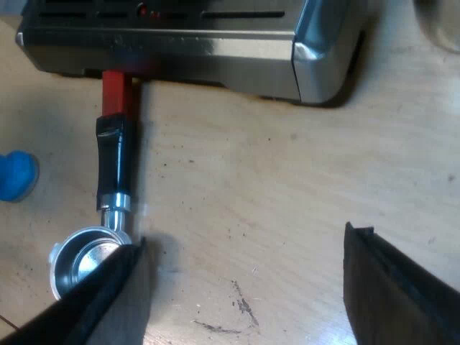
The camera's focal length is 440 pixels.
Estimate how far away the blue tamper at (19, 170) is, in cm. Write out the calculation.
Physical span: about 4.8 cm
Edge pixels: (19, 150), (19, 200)
Apparent span = 200 - 150 = 50 px
Depth = focal length * physical span / apparent span = 440 * 4.8 / 50 = 42.2 cm
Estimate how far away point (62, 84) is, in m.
0.456
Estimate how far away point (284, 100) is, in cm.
32.8
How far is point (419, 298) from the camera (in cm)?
8.3
